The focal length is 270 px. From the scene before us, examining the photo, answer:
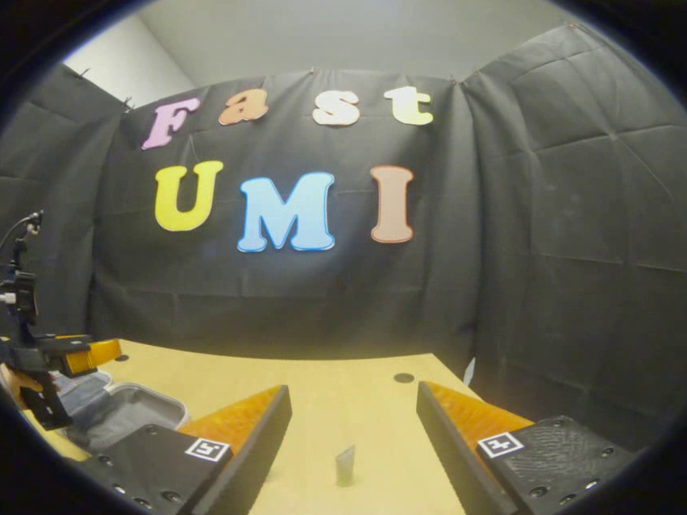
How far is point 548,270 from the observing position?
21.86 inches

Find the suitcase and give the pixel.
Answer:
(118, 410)

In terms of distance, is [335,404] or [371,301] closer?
[335,404]

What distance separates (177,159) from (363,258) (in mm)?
883

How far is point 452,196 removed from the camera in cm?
83.2

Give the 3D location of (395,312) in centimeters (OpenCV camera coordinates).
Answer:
(17.4, 20.8, 83.1)

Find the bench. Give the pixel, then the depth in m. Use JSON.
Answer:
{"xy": [335, 390], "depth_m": 0.536}

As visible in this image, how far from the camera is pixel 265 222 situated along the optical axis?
0.828 m

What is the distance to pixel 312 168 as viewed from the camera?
0.837 m

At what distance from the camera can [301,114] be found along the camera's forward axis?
843mm

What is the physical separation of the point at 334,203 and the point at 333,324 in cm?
45.5

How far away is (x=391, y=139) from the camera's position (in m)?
0.849

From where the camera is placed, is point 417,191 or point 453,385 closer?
point 453,385

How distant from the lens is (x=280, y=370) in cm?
62.3

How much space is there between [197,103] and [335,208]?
91.6cm

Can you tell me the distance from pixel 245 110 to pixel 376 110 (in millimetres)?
532

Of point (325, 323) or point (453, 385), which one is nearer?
point (453, 385)

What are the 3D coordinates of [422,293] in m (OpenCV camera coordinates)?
(0.268, 0.139, 0.838)

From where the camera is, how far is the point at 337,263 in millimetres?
831
